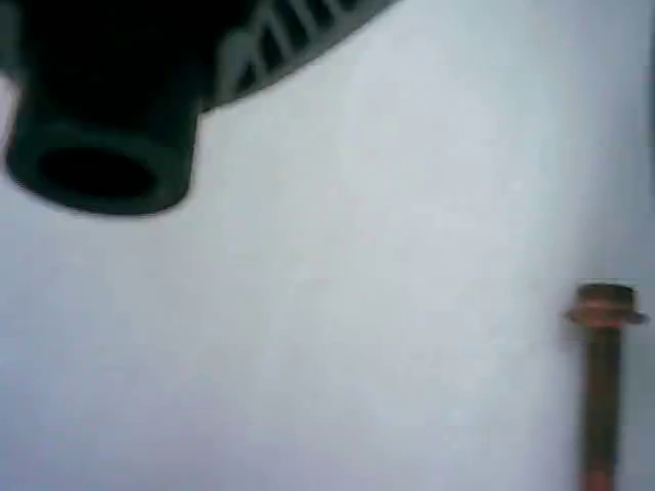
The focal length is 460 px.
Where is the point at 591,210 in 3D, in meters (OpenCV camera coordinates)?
(0.127, -0.018, 0.234)

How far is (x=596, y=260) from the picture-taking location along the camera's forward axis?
238 mm

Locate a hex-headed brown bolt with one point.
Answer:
[603, 380]

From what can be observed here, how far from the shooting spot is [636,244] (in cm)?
23.5

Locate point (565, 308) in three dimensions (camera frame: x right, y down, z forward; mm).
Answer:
(119, 33, 244)

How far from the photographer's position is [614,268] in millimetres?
238

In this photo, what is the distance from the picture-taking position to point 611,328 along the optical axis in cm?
23.9

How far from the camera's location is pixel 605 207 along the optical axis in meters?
0.233

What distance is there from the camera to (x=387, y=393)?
0.262m

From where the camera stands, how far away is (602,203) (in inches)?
9.18

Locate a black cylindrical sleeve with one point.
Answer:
(103, 153)

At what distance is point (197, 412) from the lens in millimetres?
276
